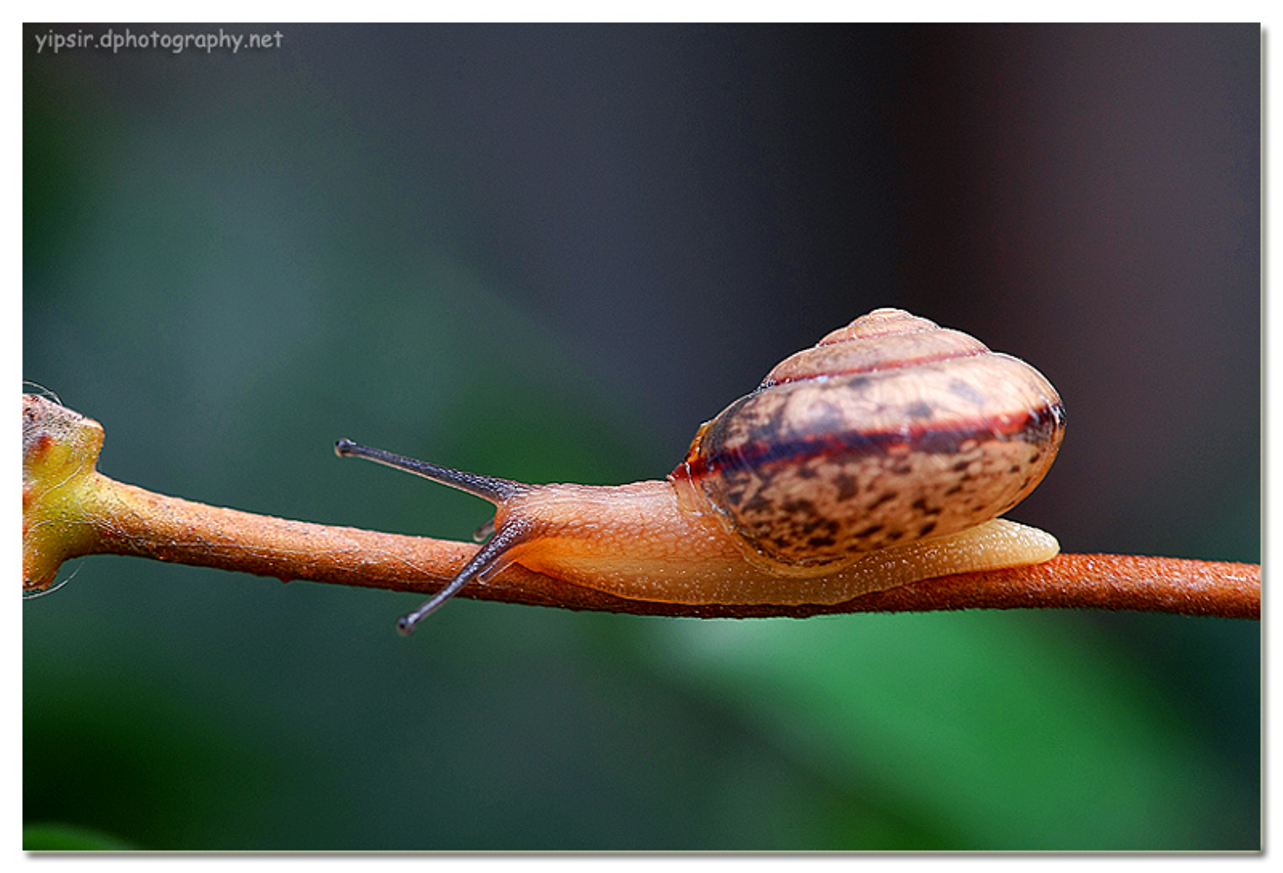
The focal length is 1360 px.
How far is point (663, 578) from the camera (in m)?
0.062
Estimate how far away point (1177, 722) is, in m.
0.078
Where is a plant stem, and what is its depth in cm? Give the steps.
Position in the image: (427, 568)
Endpoints: (23, 511), (1254, 617)
Size in pixels = sqrt((1254 - 23)**2 + (617 - 511)**2) = 1236 px
True size ~ 4.8 cm
Depth = focal length * true size / size in pixels = 1360 * 4.8 / 1236 = 5.3 cm
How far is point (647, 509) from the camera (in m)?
0.064
